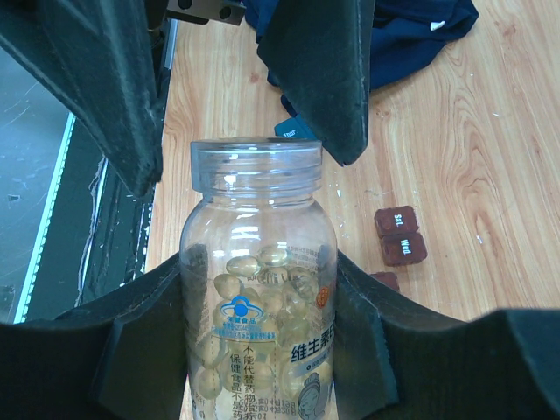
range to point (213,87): 45.0 centimeters.
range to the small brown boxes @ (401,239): 33.2 centimeters.
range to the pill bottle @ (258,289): 8.8 centimeters.
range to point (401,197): 37.4 centimeters.
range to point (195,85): 45.3 centimeters.
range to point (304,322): 9.4 centimeters.
